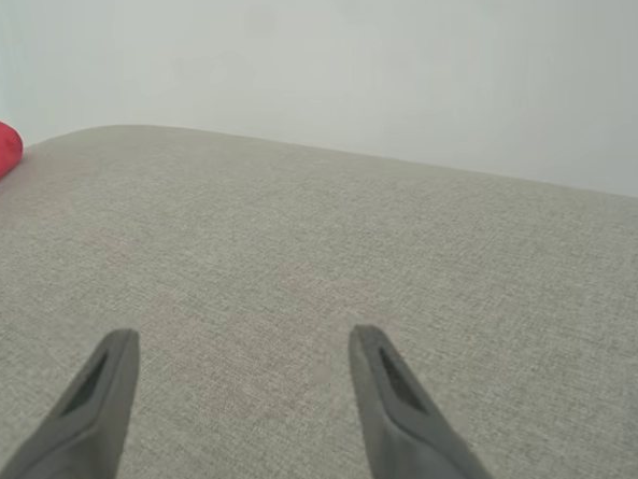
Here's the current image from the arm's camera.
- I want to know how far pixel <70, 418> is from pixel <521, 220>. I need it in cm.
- Roughly 23.8 centimeters in a straight line.
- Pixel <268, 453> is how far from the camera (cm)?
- Estimated at 14.2 centimeters.
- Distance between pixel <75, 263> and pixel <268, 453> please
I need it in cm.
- ~14.3 centimeters
